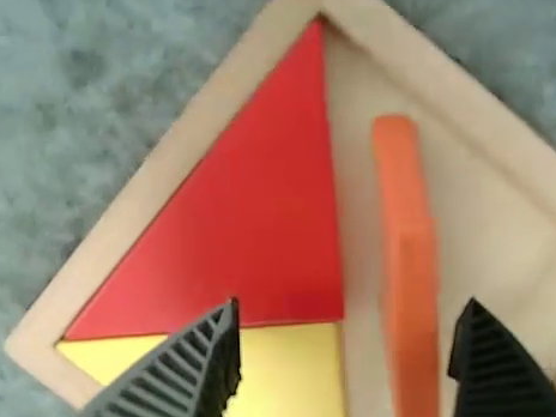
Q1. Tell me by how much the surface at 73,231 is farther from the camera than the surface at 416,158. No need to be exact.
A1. Around 2 centimetres

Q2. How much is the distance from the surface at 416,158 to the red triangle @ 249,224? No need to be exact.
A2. Around 4 centimetres

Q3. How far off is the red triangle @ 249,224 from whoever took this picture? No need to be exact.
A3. Around 12 centimetres

